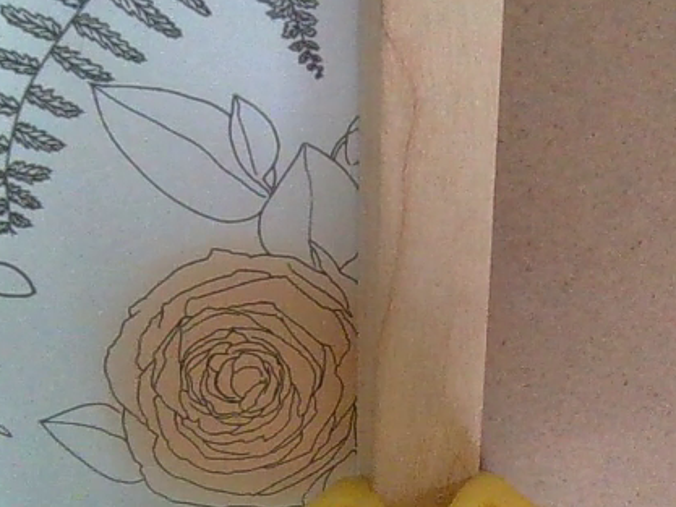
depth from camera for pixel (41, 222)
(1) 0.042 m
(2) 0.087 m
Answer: (2) 0.087 m
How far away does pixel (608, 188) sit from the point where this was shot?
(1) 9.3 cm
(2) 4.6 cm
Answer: (1) 9.3 cm
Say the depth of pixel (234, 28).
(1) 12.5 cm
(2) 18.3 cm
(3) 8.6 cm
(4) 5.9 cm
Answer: (3) 8.6 cm
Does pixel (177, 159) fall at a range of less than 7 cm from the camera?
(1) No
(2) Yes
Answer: (1) No
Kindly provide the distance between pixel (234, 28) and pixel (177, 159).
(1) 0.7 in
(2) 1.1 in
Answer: (1) 0.7 in
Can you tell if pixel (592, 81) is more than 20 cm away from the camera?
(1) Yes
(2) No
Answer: (2) No
